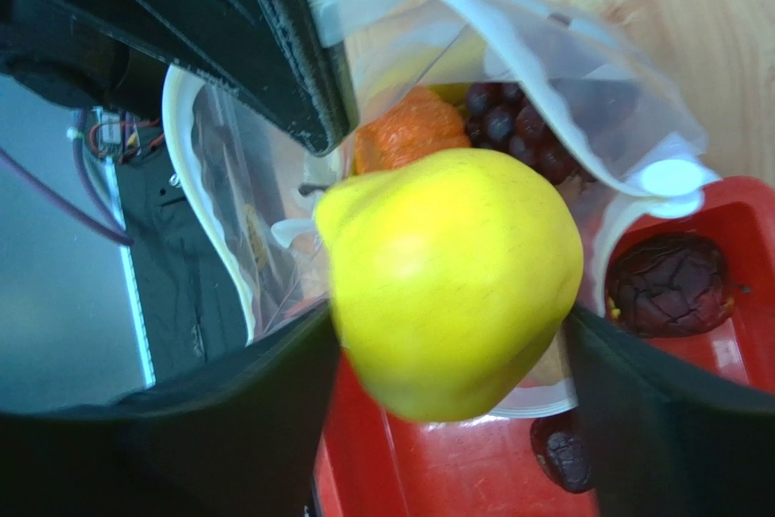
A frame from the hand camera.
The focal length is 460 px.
1. Where is the red tray at (402, 469) left-right relative to the gripper fingers, and how far (cm)?
left: 3.7 cm
2. Where is the dark purple fruit at (559, 449) left-right relative to the gripper fingers, and how far (cm)?
right: 6.5 cm
3. Where is the brown fruit at (670, 293) left-right relative to the gripper fingers, and how far (cm)?
right: 12.0 cm
4. How far should the end effector advance along its axis to be level with the red tray at (402, 469) (cm)?
around 1.7 cm
5. Need depth of the dark purple fruit at (559, 449) from the camera. Measure in cm.
around 28.0 cm
6. Ignoring left-right and up-down, how far ahead of the fingers along the gripper's pointing direction is the brown fruit at (670, 293) (cm)?
around 6.4 cm
